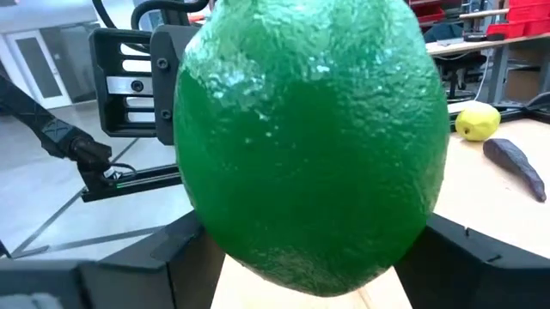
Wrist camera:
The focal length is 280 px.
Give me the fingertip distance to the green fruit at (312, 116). Roughly 60 millimetres
